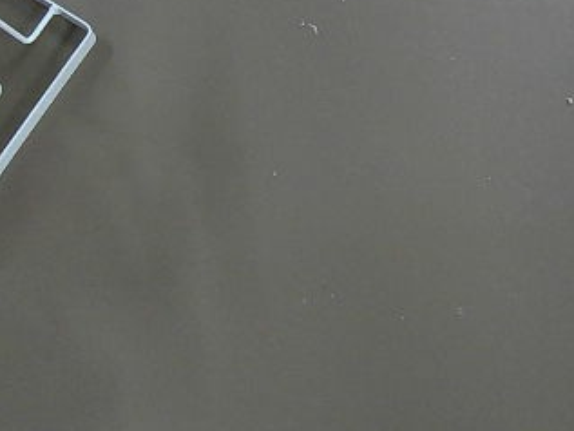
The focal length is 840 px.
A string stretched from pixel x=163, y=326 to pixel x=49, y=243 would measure 3.1 inches.
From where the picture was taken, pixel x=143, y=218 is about 18.8 inches away.
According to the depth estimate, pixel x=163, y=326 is 18.5 inches from the camera.
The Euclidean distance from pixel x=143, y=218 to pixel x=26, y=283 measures 2.8 inches.
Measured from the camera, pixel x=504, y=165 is 19.2 inches away.
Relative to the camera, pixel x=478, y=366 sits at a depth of 18.5 inches.
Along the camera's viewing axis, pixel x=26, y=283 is 18.5 inches out.
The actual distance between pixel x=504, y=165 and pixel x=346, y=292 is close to 4.7 inches.
